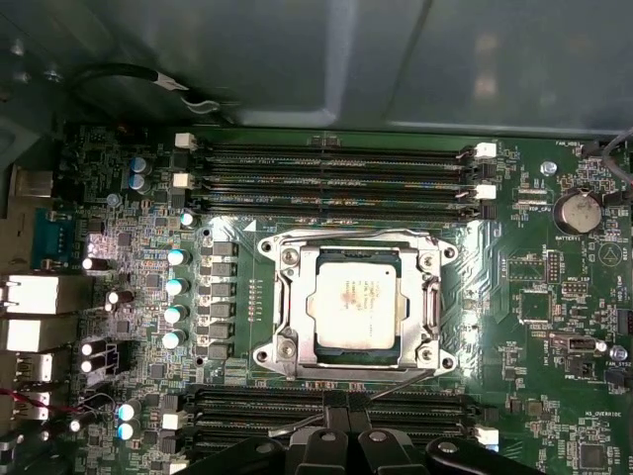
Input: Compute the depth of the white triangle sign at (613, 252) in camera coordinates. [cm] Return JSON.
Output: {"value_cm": 20.2}
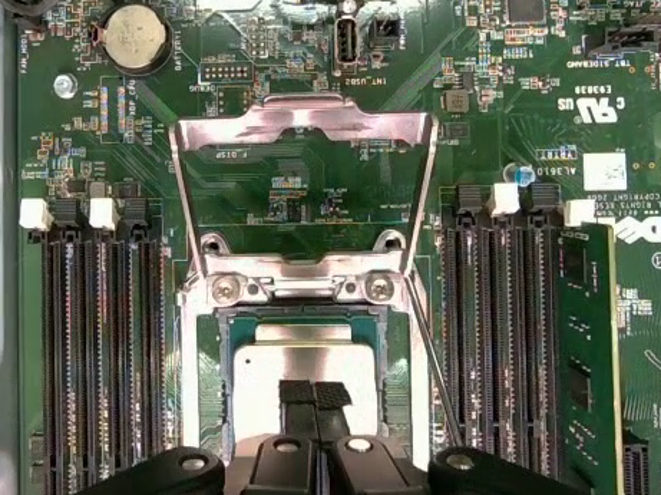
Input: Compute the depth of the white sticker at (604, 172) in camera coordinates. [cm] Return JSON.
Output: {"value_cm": 17.4}
